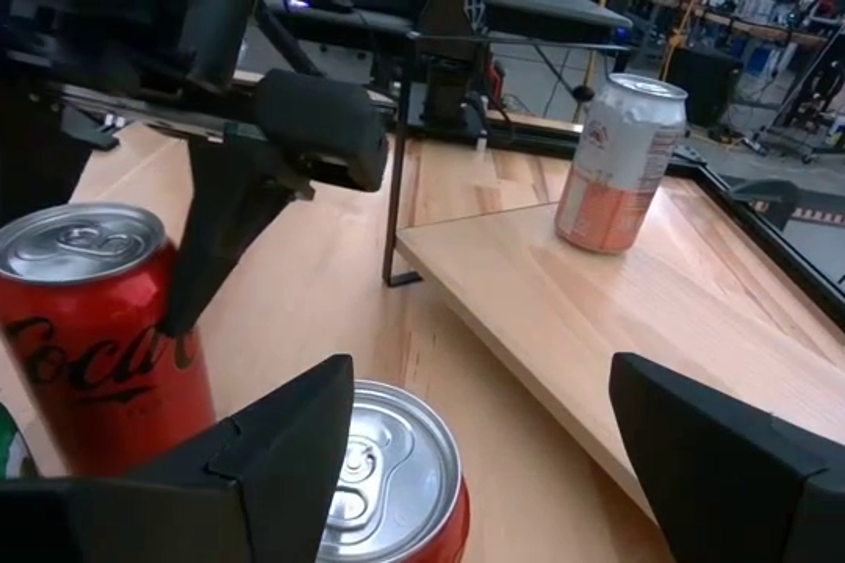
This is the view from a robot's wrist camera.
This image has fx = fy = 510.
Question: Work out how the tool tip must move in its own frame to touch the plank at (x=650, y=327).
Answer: right 0.123 m, then down 0.086 m, then forward 0.203 m

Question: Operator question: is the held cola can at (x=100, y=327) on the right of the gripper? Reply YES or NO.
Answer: NO

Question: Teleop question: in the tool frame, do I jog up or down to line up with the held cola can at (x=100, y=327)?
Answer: down

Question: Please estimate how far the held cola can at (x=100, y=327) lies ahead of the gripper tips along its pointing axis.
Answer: approximately 0.068 m

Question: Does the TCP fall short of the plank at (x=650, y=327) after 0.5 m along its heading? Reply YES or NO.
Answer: NO

